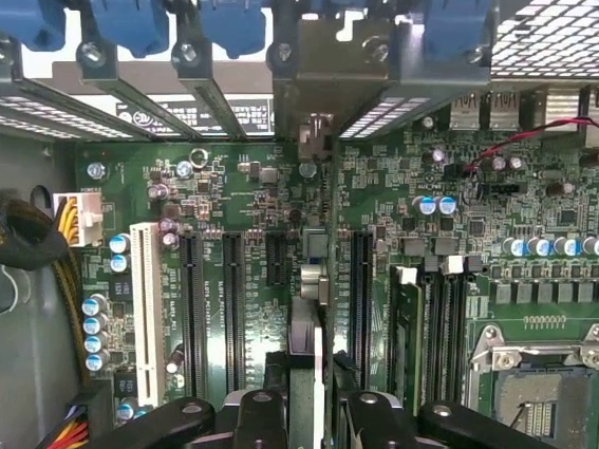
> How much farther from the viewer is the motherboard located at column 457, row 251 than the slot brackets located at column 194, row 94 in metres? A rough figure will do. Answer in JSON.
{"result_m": 0.10}
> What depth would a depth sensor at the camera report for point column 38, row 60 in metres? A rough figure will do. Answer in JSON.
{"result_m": 0.09}
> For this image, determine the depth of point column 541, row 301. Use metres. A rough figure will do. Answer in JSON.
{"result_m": 0.21}
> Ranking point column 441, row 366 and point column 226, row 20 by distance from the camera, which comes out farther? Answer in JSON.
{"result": "point column 441, row 366"}
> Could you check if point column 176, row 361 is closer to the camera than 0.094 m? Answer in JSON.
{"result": false}
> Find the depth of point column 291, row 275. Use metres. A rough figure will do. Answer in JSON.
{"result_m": 0.20}
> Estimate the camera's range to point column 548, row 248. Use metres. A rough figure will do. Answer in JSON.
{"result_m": 0.21}
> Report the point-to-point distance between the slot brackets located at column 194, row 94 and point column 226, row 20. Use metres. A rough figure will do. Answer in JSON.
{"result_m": 0.03}
